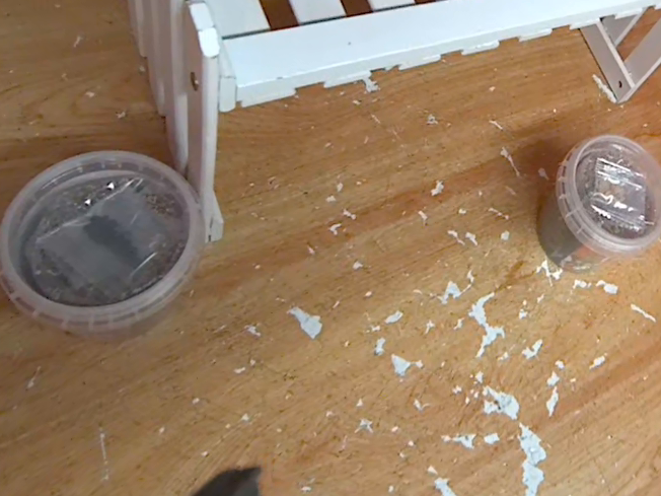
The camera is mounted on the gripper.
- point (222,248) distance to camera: 16in
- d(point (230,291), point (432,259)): 4in
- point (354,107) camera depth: 17in
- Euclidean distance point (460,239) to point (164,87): 7in
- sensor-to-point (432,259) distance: 16in
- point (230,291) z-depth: 16in
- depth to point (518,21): 12in
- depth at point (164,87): 15in
